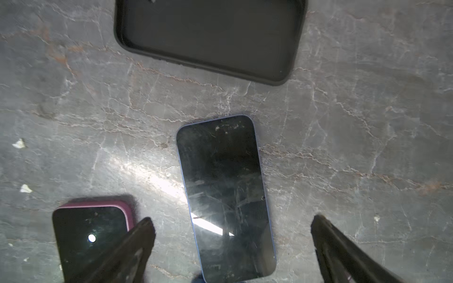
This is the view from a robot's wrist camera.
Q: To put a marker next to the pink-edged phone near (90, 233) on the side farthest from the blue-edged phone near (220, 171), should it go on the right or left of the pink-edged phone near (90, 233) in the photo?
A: left
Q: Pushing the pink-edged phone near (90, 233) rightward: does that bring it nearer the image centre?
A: yes
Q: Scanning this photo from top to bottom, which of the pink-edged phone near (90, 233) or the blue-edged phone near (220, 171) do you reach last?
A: the pink-edged phone
